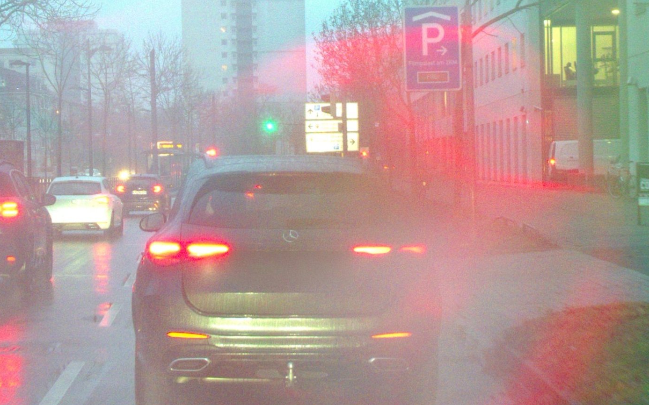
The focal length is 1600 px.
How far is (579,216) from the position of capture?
9022 mm

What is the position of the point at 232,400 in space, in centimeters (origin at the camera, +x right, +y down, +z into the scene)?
(-50, 107, 872)

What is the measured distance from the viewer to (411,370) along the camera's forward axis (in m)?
8.80

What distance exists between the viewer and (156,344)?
346 inches

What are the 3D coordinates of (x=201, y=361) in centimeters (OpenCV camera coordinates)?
(-67, 86, 876)

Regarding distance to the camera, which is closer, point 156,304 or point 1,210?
point 156,304

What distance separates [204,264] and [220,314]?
0.30m

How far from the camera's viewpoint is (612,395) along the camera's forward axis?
9.25 metres

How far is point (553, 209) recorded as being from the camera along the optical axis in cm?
878

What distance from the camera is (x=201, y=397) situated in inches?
343

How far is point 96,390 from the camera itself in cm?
868

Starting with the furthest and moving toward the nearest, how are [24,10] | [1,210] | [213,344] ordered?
1. [24,10]
2. [1,210]
3. [213,344]

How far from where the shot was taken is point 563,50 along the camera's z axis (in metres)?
66.4

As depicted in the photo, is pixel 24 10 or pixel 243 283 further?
pixel 24 10

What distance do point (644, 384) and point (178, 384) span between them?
9.12 ft

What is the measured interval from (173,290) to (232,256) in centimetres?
37

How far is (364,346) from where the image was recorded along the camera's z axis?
8775mm

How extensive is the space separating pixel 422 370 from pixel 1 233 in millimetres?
11036

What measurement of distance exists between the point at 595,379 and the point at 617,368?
21 centimetres

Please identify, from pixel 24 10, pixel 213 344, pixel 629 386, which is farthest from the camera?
pixel 24 10

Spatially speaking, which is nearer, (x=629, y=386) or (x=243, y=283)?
(x=243, y=283)

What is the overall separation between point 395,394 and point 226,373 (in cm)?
93

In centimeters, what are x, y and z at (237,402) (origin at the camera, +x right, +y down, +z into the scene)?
(-47, 109, 876)
